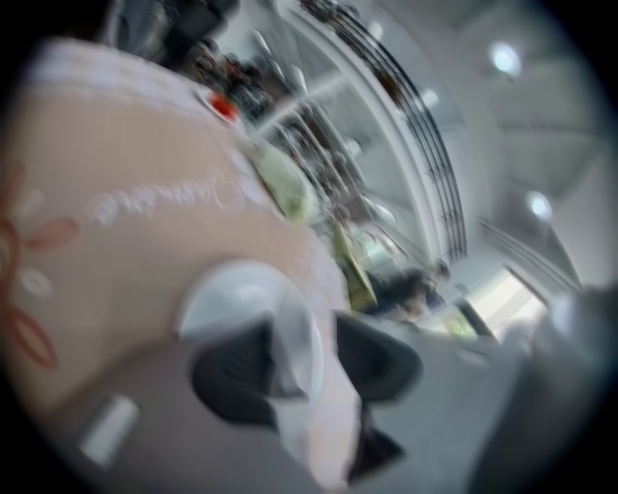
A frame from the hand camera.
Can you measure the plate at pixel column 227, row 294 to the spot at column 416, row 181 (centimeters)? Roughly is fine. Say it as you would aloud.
three hundred forty-seven centimetres
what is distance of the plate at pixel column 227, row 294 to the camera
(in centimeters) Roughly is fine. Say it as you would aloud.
ten centimetres
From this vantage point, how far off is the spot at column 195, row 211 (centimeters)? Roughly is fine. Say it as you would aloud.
eleven centimetres
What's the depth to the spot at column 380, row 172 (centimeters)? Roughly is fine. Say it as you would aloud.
three hundred twenty-nine centimetres
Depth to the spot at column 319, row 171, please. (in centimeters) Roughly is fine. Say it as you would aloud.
two hundred eighty-seven centimetres
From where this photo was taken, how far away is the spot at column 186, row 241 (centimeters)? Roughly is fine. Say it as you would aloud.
nine centimetres
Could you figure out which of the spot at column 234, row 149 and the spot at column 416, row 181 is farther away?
the spot at column 416, row 181
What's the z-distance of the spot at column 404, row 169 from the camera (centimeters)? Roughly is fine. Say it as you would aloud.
two hundred thirty-five centimetres
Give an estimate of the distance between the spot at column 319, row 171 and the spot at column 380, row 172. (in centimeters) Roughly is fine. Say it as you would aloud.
one hundred seventy-one centimetres
